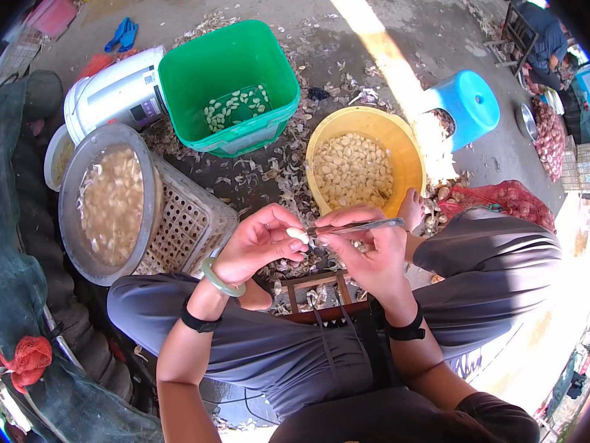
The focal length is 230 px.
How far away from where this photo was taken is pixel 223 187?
2.526 ft

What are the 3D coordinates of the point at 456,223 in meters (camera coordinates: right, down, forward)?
(0.361, 0.000, 0.415)

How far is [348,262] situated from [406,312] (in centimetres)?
12.3

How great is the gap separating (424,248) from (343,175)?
0.394 m

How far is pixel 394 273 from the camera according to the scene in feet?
0.739

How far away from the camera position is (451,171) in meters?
0.807

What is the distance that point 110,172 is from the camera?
41.8 centimetres

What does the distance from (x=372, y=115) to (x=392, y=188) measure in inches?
10.66

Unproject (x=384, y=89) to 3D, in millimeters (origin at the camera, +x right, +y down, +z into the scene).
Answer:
(386, -570, 801)

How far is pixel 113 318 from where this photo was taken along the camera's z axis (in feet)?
0.949

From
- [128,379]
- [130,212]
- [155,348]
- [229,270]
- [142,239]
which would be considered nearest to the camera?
[229,270]

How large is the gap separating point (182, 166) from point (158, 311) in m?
0.613

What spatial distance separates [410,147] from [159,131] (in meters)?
0.919

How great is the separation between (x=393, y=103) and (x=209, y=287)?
0.954 metres

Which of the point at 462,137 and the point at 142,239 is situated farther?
the point at 462,137

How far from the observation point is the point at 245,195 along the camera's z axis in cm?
77.2

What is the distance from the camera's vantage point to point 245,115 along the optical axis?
74.3cm

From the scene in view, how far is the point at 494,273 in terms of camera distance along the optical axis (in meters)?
0.253

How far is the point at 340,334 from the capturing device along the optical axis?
425 mm

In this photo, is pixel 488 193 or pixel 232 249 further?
pixel 488 193

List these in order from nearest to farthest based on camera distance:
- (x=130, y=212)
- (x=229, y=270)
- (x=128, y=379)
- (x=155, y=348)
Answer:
(x=229, y=270) → (x=155, y=348) → (x=130, y=212) → (x=128, y=379)

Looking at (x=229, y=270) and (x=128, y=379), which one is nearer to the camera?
(x=229, y=270)

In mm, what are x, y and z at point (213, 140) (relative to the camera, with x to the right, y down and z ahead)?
(-171, -174, 442)
